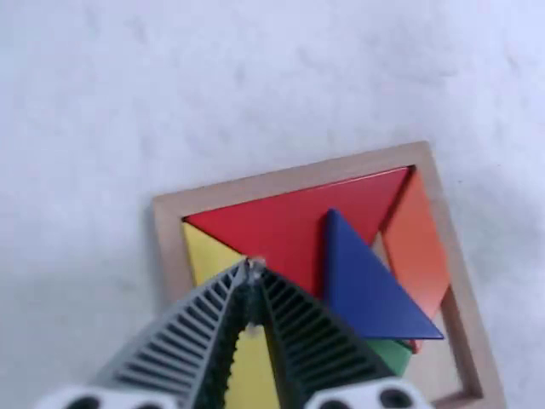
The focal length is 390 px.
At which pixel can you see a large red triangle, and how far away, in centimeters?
(281, 225), 14.0 centimeters

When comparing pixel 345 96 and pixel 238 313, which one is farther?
pixel 345 96

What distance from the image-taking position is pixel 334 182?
149mm

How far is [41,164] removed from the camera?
0.13m

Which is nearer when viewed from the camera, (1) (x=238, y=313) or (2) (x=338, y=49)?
(1) (x=238, y=313)

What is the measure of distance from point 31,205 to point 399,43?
0.16m

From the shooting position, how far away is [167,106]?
5.75 inches

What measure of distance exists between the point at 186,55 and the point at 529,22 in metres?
0.17

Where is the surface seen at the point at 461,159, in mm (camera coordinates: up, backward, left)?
(17, -169, -86)

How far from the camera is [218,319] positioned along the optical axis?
101 millimetres

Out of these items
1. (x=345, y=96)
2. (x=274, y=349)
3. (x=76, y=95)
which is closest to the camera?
(x=274, y=349)

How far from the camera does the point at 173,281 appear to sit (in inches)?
5.14

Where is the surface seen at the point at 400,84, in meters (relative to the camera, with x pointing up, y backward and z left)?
(0.050, -0.168, -0.059)

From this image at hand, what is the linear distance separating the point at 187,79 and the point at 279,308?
0.308ft

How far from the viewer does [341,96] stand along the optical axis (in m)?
0.16

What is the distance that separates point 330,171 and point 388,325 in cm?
5.9

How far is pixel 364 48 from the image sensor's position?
167 millimetres

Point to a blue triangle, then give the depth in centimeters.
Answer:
[362, 285], 13.8 centimeters

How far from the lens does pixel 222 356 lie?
95 millimetres
